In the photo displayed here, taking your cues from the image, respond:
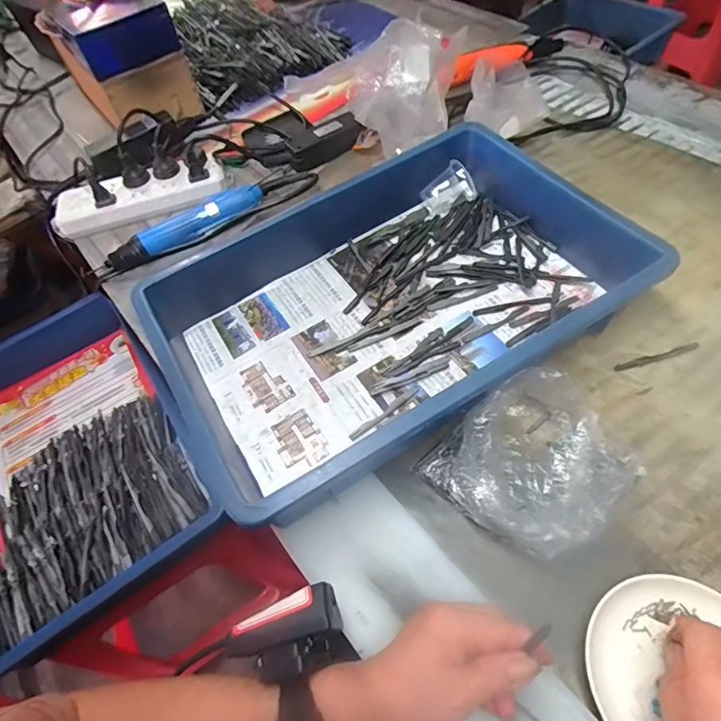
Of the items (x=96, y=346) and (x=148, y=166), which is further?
(x=96, y=346)

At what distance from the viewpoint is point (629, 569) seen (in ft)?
1.128

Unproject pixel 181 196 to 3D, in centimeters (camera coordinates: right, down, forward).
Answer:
(-24.0, -21.9, 62.0)

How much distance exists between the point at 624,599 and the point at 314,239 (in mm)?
438

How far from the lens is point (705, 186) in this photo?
1.791ft

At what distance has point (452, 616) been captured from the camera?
0.924 ft

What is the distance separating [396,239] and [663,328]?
29.1 centimetres

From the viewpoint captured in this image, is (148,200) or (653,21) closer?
(148,200)

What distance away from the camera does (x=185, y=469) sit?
54.8 centimetres

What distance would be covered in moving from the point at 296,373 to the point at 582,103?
570mm

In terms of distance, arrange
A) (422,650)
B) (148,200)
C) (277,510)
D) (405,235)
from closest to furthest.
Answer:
1. (422,650)
2. (277,510)
3. (405,235)
4. (148,200)

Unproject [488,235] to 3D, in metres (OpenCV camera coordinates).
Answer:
(0.146, -0.142, 0.528)

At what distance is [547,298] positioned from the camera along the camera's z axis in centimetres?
47.9

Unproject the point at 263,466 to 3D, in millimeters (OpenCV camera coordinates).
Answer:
(-86, 93, 407)

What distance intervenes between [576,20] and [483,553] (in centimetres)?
120.2

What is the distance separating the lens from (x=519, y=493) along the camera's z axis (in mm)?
383

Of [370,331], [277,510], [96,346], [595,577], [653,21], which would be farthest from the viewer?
[653,21]

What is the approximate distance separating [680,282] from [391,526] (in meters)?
0.391

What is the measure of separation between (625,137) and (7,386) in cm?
95.1

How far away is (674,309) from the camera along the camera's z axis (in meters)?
0.464

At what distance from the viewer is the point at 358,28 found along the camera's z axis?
85.9cm

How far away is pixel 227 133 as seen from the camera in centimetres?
72.8
